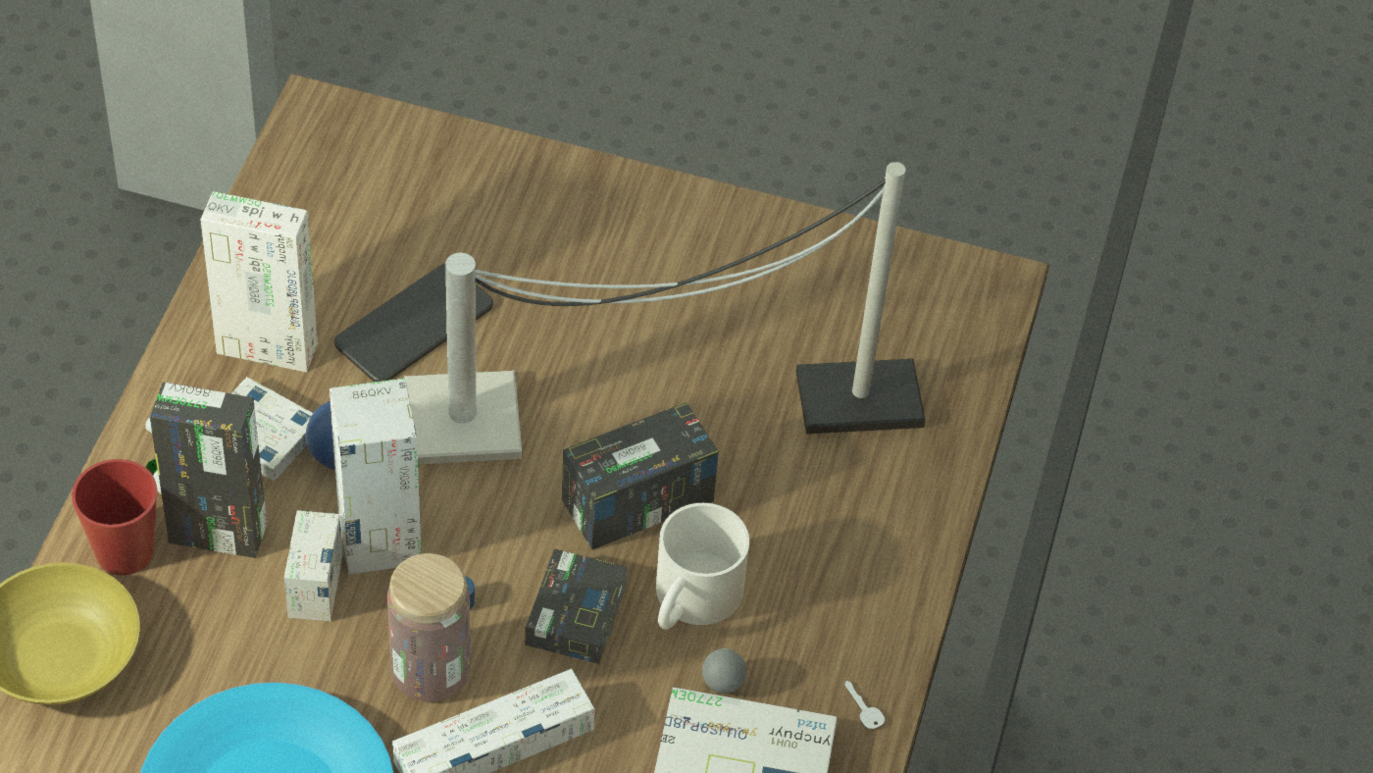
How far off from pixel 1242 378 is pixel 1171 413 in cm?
11.9

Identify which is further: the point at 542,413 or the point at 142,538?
the point at 542,413

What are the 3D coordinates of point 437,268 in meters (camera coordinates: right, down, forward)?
(-0.247, -0.117, 2.927)

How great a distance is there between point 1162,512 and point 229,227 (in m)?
1.523

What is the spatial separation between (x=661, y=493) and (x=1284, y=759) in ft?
3.861

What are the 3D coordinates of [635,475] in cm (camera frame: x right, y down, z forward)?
(-4.7, 8.1, 269.2)

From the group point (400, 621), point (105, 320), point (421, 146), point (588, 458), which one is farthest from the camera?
point (105, 320)

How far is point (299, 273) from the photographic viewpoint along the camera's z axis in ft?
8.970

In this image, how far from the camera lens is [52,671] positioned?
2.621 m

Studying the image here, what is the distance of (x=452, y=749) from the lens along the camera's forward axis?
8.379 ft

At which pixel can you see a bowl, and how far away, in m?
(64, 633), 2.646 m

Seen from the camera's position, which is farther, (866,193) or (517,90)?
(517,90)

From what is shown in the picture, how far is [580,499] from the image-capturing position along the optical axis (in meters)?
2.714

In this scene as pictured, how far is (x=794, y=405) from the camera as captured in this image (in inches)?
112.33

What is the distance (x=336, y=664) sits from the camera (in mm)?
2645

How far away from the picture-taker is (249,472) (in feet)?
8.597

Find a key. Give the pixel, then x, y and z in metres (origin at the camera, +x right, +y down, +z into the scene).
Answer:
(866, 713), at (0.161, 0.293, 2.637)

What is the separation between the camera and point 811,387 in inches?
112.15

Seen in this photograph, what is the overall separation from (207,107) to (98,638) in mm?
1336
